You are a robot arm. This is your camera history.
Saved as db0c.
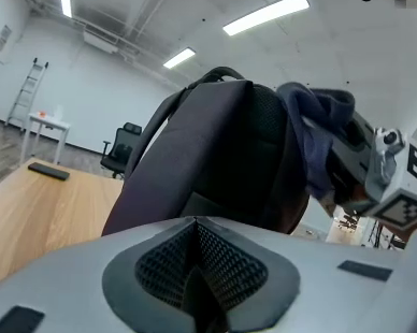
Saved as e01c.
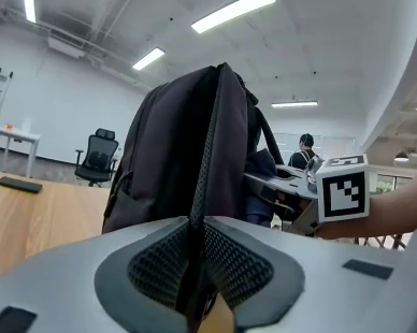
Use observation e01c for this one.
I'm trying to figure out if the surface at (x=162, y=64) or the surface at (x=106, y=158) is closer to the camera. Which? the surface at (x=106, y=158)
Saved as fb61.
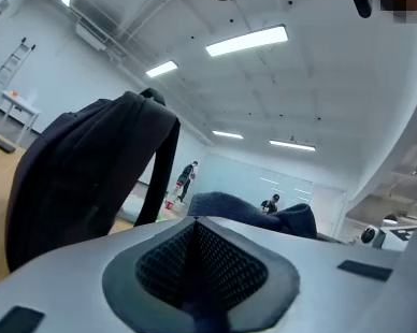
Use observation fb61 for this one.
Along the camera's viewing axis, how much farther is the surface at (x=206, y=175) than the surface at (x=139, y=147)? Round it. 632 cm
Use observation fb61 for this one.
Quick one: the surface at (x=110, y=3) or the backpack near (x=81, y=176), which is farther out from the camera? the surface at (x=110, y=3)
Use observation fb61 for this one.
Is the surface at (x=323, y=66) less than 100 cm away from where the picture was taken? nope
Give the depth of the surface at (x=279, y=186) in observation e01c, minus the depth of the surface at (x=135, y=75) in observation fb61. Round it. -363 cm
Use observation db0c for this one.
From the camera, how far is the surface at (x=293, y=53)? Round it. 292 cm
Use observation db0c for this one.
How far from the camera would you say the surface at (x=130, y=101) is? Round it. 417 cm
